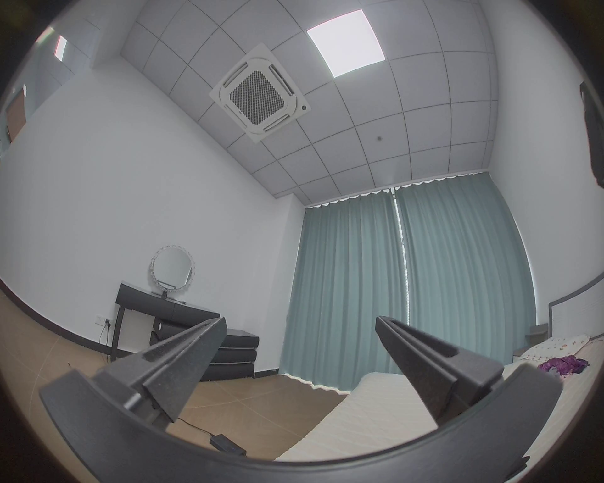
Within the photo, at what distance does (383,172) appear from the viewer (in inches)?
84.80

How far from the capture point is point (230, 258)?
2127 millimetres

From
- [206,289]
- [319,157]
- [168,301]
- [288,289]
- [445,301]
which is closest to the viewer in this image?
[168,301]

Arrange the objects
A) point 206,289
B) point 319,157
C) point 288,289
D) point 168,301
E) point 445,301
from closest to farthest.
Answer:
point 168,301, point 445,301, point 206,289, point 319,157, point 288,289

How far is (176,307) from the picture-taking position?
1165 millimetres

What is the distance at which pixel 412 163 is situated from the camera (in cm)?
188.3

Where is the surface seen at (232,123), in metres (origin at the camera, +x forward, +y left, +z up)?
(1.743, 0.903, 1.552)

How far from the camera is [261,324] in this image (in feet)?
6.443

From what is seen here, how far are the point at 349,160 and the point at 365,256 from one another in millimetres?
1346

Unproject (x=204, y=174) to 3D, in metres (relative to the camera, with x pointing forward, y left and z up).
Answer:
(1.886, 1.289, 0.895)

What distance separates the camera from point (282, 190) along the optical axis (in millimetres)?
2872

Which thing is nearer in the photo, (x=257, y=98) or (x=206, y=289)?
(x=257, y=98)

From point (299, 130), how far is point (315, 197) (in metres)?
1.327

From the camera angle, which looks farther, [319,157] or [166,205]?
[319,157]

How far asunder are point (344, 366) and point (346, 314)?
0.643 metres

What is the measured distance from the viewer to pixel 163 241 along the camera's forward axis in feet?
4.650

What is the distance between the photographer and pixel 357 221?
8.065ft

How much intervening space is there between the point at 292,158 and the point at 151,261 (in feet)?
7.134

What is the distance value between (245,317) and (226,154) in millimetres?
2450

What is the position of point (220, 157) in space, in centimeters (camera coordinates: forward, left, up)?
(209.8, 120.0, 125.5)

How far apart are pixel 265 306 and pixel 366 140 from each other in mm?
2509

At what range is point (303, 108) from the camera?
151.2 cm

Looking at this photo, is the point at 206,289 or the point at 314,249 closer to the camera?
the point at 206,289
